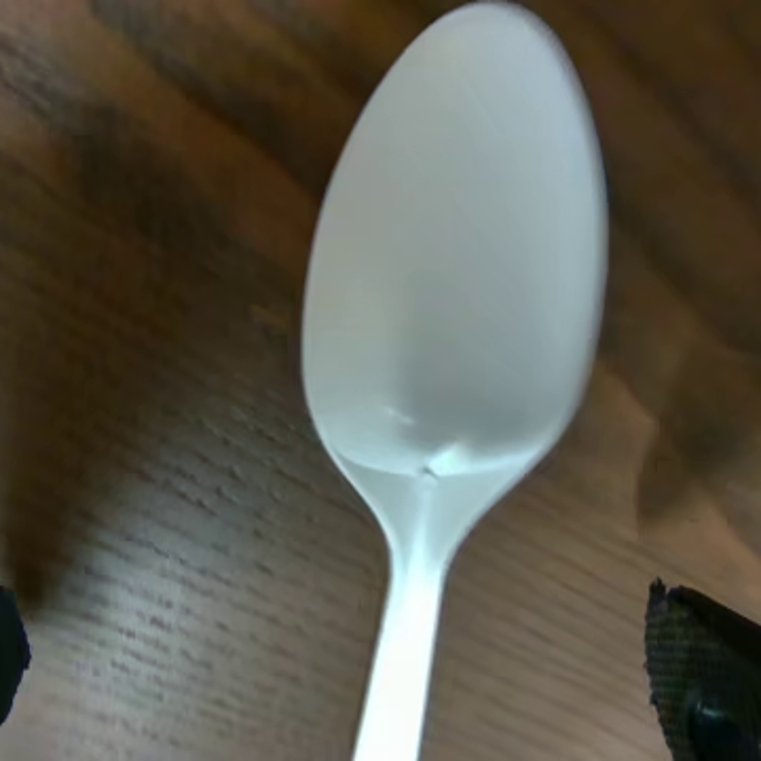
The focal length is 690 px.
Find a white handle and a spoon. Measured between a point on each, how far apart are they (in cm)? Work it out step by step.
White handle: at (398, 679), depth: about 11.7 cm
Spoon: at (459, 261), depth: about 8.5 cm
Difference in the image plane: about 6.6 cm
Depth difference = 11.7 - 8.5 = 3.2 cm
Distance = sqrt(difference in the image plane^2 + depth difference^2) = sqrt(6.6^2 + 3.2^2) = 7.3 cm
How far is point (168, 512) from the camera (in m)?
0.10
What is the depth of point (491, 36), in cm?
7.7
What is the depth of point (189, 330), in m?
0.09
